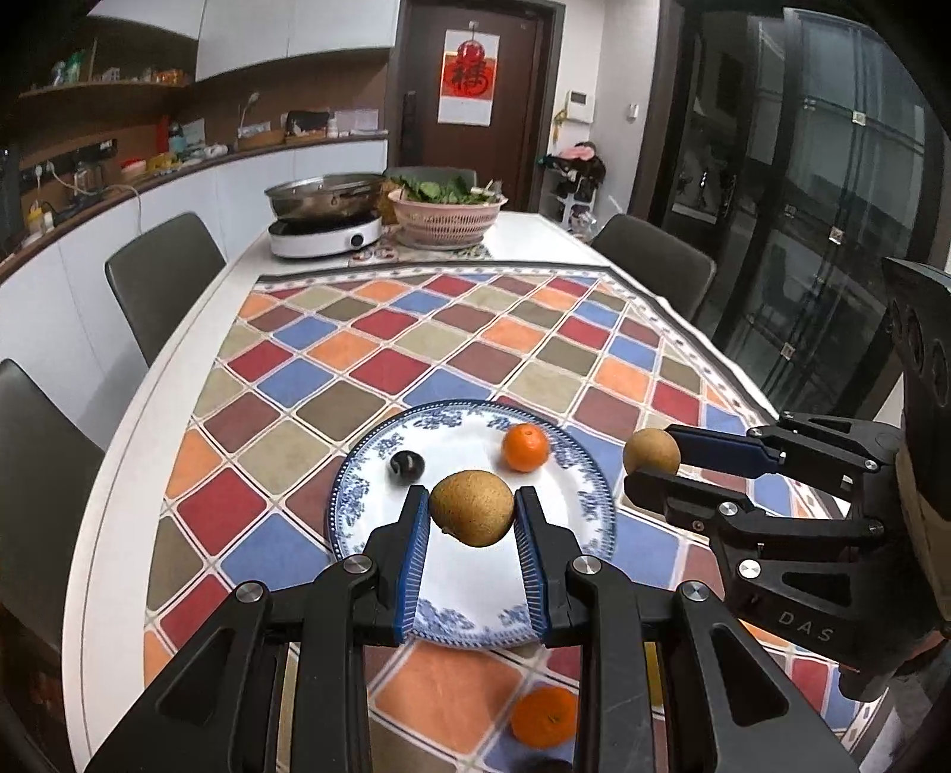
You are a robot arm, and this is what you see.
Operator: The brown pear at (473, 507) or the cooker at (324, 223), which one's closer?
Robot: brown pear
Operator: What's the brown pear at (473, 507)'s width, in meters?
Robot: 0.026
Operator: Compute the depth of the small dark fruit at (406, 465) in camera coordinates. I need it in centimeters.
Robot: 27.1
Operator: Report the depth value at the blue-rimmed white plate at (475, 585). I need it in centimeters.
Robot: 22.3
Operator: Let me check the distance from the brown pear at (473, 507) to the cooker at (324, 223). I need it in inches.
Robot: 27.0
